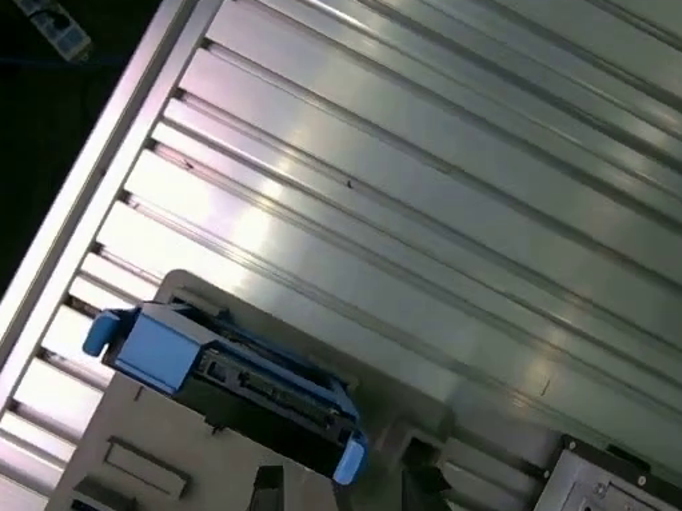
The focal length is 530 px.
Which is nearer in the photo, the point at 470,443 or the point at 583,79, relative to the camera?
the point at 470,443

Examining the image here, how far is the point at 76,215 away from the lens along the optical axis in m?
0.35

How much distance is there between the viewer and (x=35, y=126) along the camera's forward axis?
1168 millimetres

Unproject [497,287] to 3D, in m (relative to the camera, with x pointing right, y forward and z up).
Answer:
(0.108, 0.374, -0.023)

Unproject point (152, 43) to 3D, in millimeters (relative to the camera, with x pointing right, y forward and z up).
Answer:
(-130, 365, 146)

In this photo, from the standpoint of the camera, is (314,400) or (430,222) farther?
(430,222)

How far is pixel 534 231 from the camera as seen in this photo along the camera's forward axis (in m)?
0.38

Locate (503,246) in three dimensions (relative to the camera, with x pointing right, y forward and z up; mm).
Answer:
(113, 377, 6)

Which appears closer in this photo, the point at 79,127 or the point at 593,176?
the point at 593,176

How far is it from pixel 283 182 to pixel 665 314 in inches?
11.21

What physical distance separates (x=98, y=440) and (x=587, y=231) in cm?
36.4

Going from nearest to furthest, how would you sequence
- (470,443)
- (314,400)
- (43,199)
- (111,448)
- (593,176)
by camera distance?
(314,400), (111,448), (470,443), (593,176), (43,199)

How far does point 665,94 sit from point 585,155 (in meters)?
0.07

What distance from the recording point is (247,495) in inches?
13.31

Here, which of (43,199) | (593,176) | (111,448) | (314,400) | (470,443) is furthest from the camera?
(43,199)

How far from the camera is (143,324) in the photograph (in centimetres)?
19.5

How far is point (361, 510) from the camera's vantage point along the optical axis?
0.35m

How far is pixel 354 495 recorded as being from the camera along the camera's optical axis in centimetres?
34.6

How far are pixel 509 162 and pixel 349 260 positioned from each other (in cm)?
13.3

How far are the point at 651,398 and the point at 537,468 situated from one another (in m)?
0.10

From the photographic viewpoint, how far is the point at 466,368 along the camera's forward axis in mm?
368

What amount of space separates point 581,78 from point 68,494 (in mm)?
443

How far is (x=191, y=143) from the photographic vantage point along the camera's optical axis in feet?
1.19
